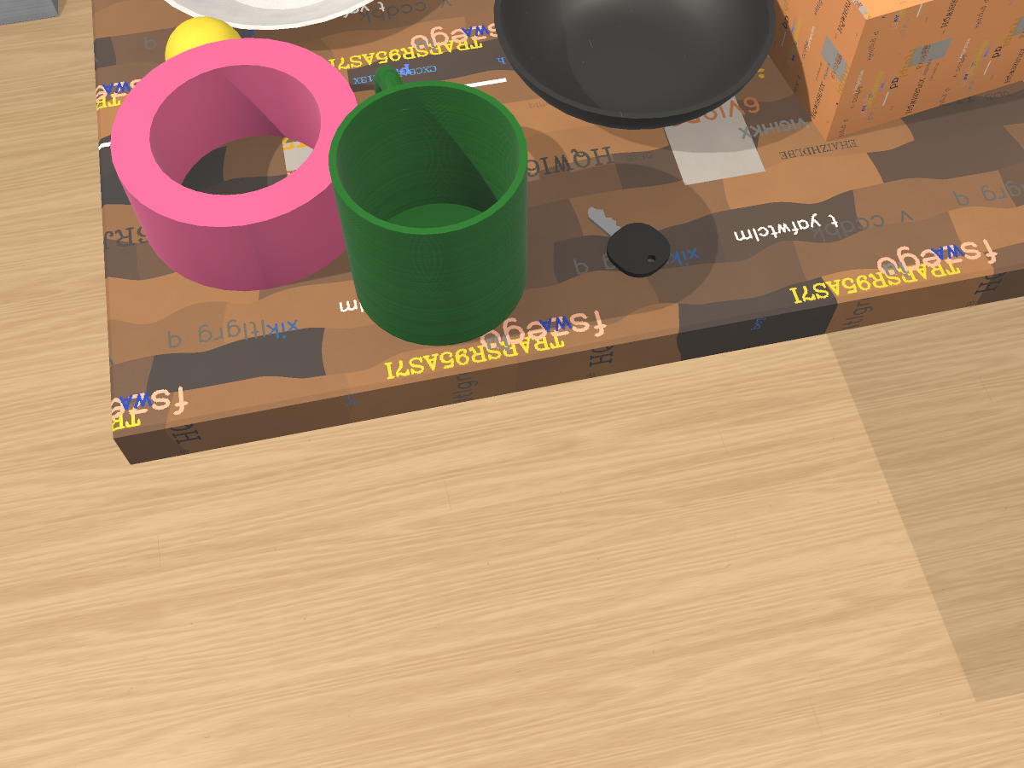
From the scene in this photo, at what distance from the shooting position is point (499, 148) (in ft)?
1.647

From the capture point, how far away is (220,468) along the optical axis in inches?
58.94

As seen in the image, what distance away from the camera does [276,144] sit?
1.901 feet

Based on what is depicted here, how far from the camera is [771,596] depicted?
140.8 centimetres

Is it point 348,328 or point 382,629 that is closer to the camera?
point 348,328

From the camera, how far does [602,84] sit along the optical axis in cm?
59.2

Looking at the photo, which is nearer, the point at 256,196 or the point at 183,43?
the point at 256,196

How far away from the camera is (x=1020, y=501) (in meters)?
1.466

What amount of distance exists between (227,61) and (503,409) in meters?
1.018

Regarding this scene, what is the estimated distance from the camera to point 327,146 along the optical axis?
516 mm

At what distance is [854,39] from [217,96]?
29.4 centimetres

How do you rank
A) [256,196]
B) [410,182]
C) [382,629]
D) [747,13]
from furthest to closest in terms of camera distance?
[382,629] → [747,13] → [410,182] → [256,196]

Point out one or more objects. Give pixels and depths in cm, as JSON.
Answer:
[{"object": "bowl", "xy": [636, 55], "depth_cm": 60.2}]

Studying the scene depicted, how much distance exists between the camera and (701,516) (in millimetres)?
1459

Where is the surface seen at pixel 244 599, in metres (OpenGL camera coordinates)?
(-0.321, -0.259, -1.410)

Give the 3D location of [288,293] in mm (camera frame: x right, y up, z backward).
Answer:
(-102, 41, -536)

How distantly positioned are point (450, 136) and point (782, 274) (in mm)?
164

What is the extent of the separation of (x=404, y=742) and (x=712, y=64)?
3.123ft
